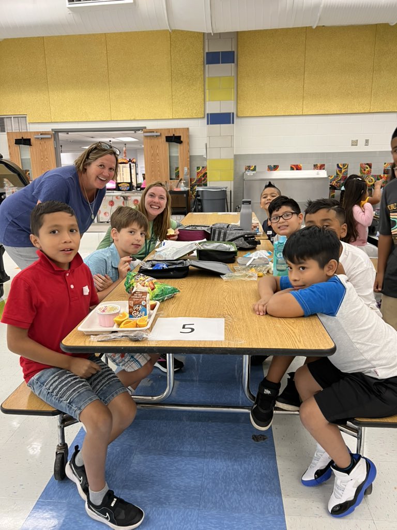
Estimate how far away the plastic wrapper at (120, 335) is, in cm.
129.7
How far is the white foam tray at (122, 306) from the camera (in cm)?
136.0
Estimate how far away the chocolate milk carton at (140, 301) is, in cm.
138.3
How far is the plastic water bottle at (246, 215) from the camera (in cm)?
326.8
